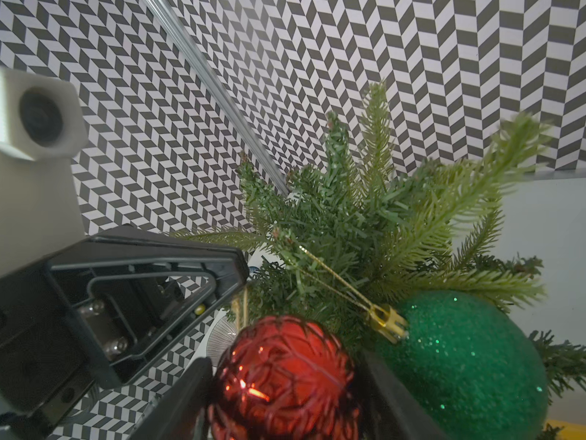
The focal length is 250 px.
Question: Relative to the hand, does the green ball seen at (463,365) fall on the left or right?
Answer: right

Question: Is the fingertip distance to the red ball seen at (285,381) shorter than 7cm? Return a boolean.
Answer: true

